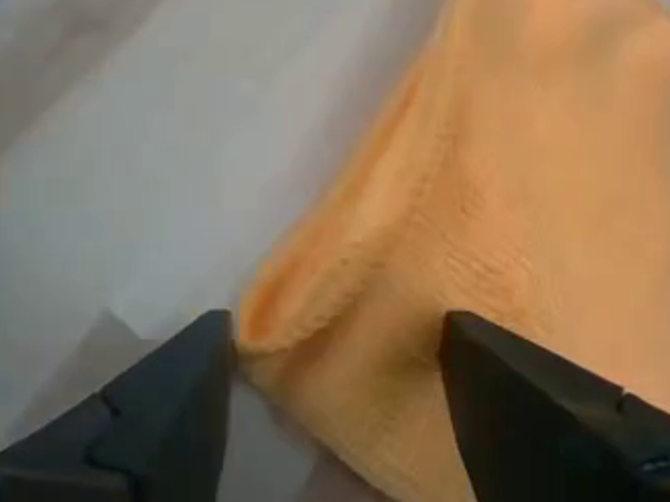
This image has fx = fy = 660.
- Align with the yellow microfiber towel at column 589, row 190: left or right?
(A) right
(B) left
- (A) right
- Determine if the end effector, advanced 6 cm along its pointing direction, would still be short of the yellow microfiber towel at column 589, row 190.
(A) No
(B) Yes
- (A) No
